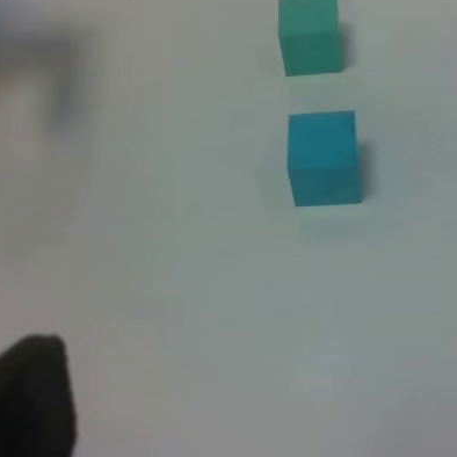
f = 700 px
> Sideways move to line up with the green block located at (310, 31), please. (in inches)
right: 0.7 in
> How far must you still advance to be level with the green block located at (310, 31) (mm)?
341 mm
